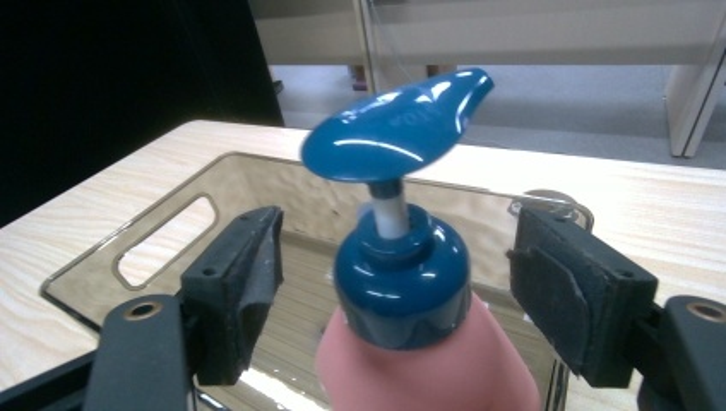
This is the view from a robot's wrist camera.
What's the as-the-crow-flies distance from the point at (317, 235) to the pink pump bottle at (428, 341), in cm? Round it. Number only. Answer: 23
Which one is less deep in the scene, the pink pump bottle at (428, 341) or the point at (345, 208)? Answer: pink pump bottle at (428, 341)
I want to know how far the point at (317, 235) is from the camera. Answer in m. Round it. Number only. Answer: 0.32
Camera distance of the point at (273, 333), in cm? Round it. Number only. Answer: 25
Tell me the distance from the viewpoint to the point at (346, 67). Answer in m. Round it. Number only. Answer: 2.72
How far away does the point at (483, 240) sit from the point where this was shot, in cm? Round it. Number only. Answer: 23
